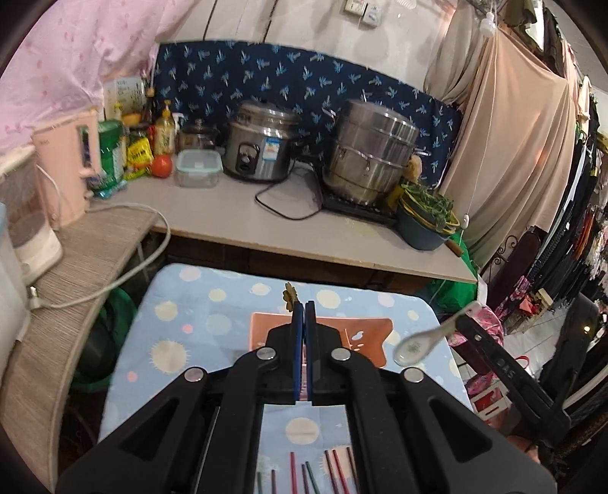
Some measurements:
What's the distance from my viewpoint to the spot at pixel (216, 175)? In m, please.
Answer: 0.654 m.
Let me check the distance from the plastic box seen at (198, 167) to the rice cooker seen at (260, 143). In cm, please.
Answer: 20.3 cm.
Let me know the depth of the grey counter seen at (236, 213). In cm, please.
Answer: 59.3 cm.
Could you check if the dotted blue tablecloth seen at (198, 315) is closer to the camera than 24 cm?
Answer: No.
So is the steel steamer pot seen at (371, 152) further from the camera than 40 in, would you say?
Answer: No.
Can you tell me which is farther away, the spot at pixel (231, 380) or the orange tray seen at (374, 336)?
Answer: The orange tray seen at (374, 336).
